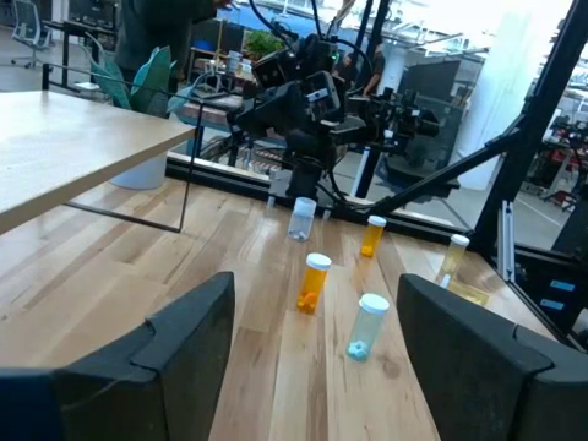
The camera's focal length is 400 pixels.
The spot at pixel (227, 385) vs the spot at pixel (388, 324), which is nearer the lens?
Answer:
The spot at pixel (227, 385).
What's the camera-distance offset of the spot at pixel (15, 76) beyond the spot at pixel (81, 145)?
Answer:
3.770 metres.
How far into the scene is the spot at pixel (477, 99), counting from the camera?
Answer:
3.678 metres.
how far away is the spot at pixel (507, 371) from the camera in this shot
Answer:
0.063 metres.
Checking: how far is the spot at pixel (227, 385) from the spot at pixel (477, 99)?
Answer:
3.985 metres.
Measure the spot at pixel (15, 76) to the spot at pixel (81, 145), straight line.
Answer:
4.889 metres.
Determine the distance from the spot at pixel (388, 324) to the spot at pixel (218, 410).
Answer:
0.236 metres.
